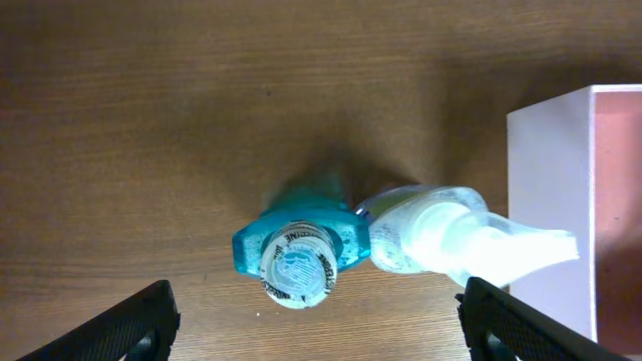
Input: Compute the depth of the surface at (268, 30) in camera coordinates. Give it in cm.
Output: About 30.5 centimetres
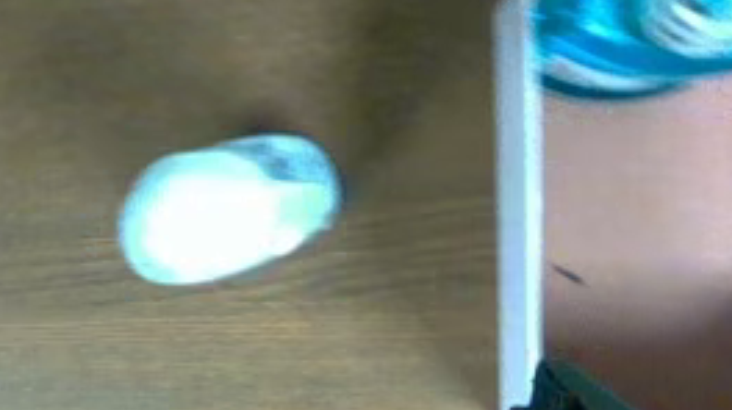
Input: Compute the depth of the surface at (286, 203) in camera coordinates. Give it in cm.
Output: About 30.8 centimetres
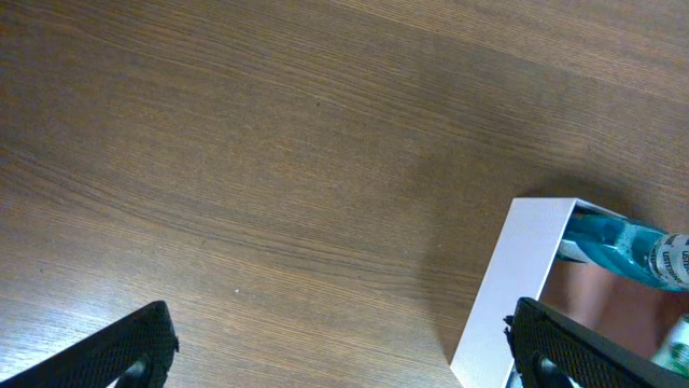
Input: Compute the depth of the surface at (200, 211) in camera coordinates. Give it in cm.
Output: About 35.3 centimetres
